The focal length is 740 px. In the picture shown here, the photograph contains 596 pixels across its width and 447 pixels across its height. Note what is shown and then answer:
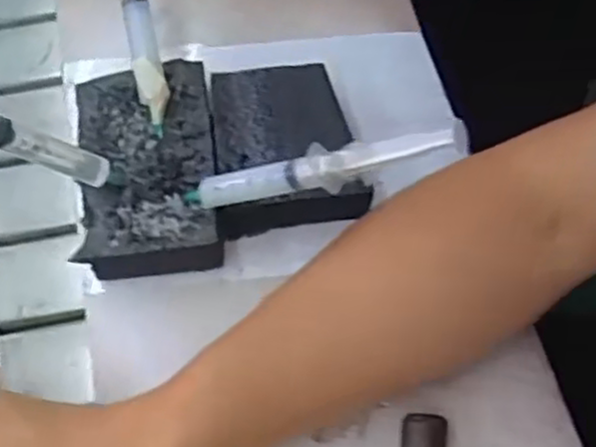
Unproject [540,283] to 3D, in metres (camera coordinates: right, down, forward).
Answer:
(0.125, 0.031, 0.386)

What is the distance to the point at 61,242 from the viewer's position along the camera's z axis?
0.501 metres

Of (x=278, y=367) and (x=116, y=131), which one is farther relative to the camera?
(x=116, y=131)

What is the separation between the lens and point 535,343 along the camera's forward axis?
1.373 ft

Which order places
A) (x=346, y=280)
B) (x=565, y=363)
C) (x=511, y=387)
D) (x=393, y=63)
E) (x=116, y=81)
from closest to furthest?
(x=346, y=280) → (x=511, y=387) → (x=116, y=81) → (x=393, y=63) → (x=565, y=363)

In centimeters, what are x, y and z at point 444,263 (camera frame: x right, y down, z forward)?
(7.3, 2.0, 37.3)

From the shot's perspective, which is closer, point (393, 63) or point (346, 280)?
point (346, 280)

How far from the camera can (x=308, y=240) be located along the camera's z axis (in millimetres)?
452

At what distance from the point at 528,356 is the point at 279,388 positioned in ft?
0.491

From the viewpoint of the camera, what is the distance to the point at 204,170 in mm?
431

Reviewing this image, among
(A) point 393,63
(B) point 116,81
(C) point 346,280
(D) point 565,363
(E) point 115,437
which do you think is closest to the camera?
(E) point 115,437

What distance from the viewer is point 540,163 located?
1.220ft

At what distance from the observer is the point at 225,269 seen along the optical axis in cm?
44.2

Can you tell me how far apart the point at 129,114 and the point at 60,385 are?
0.578ft

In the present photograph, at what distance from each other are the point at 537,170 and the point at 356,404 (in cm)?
14.9

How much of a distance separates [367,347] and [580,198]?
127 millimetres

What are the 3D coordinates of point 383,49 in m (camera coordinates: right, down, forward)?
(0.059, -0.120, 0.513)

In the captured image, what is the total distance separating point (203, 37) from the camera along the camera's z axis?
1.710 feet

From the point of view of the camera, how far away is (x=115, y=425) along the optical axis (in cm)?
33.0

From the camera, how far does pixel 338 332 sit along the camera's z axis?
360mm

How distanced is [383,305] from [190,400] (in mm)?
105

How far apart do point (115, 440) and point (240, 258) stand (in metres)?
0.151

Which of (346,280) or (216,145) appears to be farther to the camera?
(216,145)
